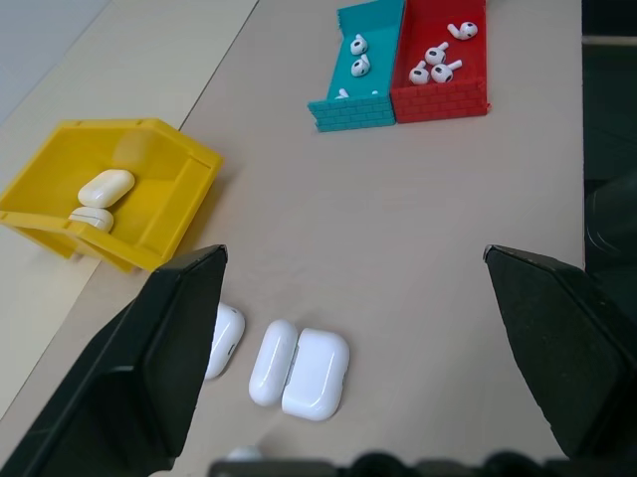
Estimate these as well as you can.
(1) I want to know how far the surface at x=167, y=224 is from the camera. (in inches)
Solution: about 11.9 in
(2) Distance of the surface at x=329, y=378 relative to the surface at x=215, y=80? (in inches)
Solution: about 14.9 in
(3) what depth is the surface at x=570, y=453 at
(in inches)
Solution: about 2.7 in
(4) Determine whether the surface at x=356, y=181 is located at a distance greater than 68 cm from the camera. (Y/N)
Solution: N
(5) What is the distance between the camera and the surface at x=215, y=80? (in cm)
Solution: about 45.8 cm
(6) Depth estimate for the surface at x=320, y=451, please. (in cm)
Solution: about 21.4 cm
